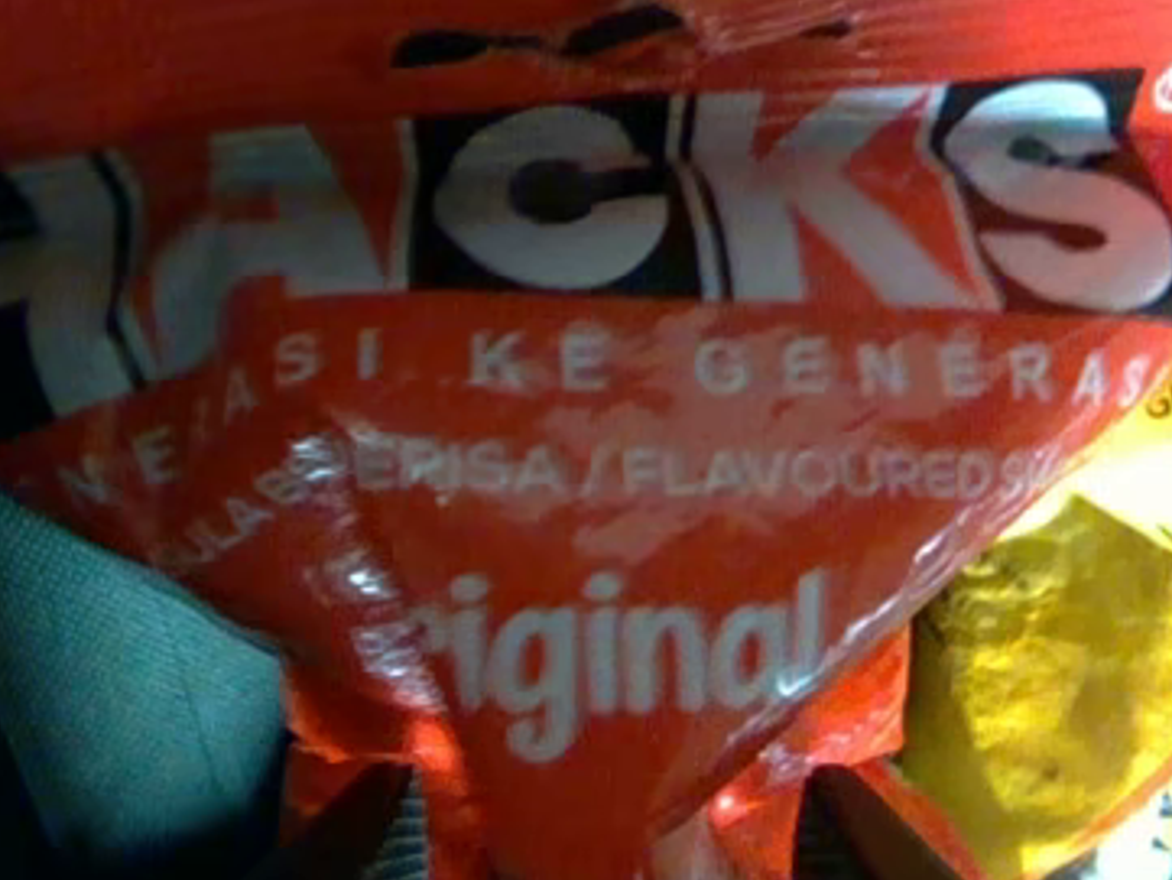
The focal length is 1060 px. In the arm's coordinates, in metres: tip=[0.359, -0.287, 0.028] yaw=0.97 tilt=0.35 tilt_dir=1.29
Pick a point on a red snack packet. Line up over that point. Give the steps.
Red snack packet: pixel (530, 254)
Going straight down, the gripper lands at: (588, 818)
Gap right in the image ≈ -0.008 m
Gap up in the image ≈ 0.053 m
Image right, in the arm's axes = (cos(yaw), sin(yaw)) = (cos(0.97), sin(0.97)) = (0.565, 0.825)
Image up, in the arm's axes = (-sin(yaw), cos(yaw)) = (-0.825, 0.565)
Move = gap right · image right + gap up · image up = -0.008 · (0.565, 0.825) + 0.053 · (-0.825, 0.565) = (-0.048, 0.023) m
New position = tip + move = (0.359, -0.287) + (-0.048, 0.023) = (0.311, -0.264) m
Distance to move = √((-0.048)² + 0.023²) = 0.053 m
Lined up already (within 0.02 m)? 0.053 ≥ 0.02, so no
